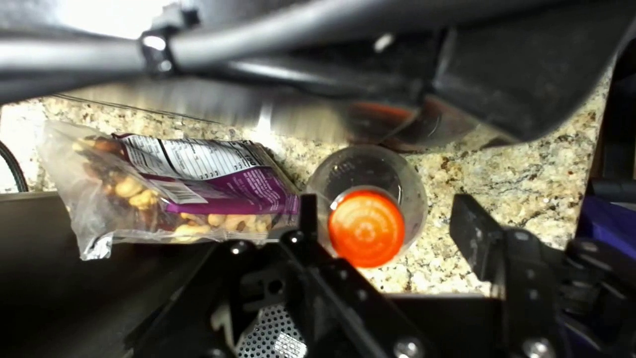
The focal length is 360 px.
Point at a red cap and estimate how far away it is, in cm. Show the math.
Location: (365, 218)
Opposite edges: (336, 207), (398, 251)
Size in the image = sqrt((398 - 336)^2 + (251 - 207)^2) = 76 px
True size ≈ 2.9 cm
Distance from the camera = focal length * true size / size in the image = 360 * 2.9 / 76 = 13.7 cm
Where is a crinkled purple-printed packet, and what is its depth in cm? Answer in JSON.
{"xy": [151, 189], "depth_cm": 22.4}
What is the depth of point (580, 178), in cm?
33.8
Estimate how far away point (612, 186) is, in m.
0.539
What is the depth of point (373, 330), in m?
0.074
